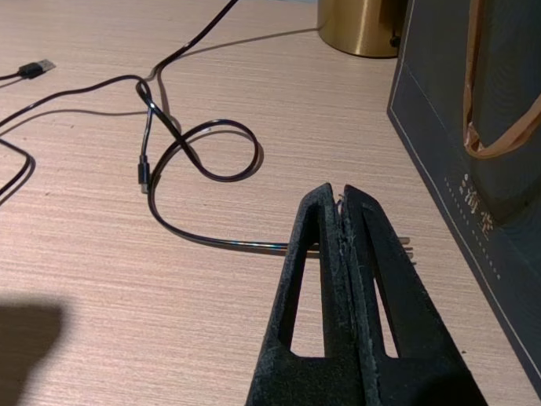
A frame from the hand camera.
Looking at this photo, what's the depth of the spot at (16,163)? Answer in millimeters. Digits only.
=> 398
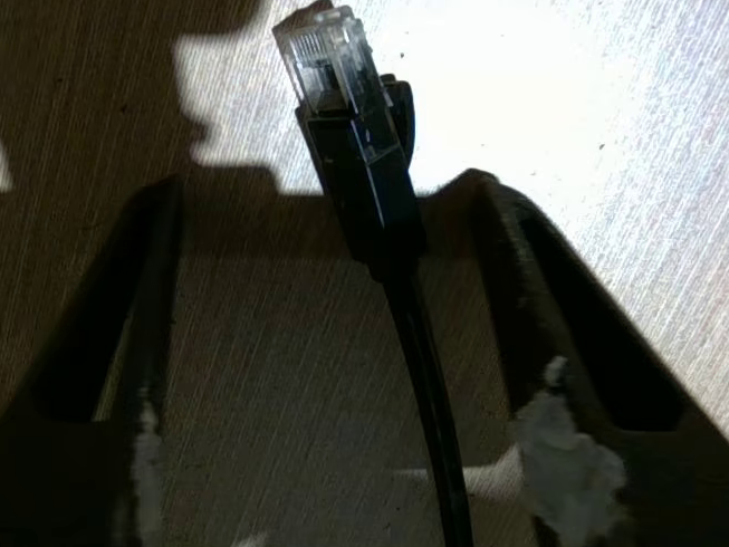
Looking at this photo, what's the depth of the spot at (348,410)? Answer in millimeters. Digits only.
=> 134
